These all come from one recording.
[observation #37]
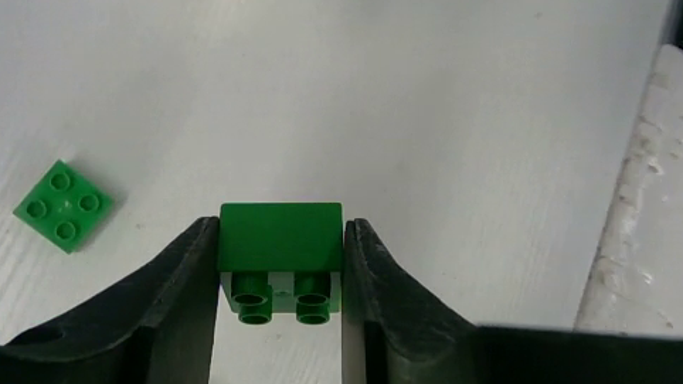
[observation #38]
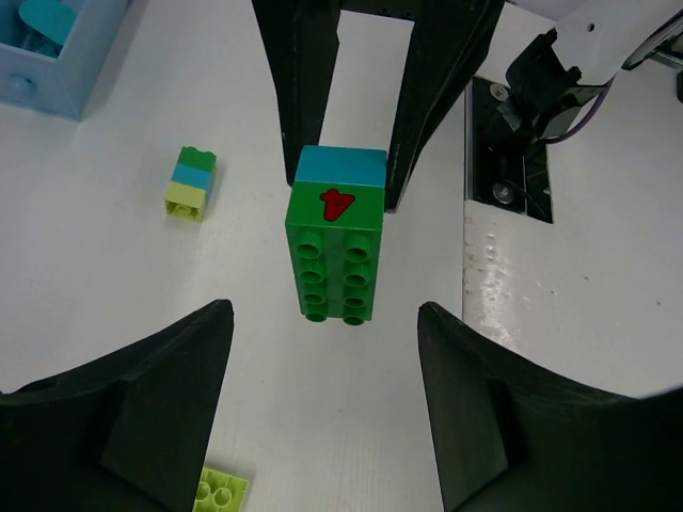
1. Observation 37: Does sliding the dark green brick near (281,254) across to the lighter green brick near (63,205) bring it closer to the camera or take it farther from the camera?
farther
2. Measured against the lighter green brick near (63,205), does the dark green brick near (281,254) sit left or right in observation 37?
right
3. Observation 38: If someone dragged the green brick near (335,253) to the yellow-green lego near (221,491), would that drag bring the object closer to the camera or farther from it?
farther
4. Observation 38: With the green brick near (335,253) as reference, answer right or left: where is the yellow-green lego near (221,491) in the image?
left
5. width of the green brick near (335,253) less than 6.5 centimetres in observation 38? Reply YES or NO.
YES
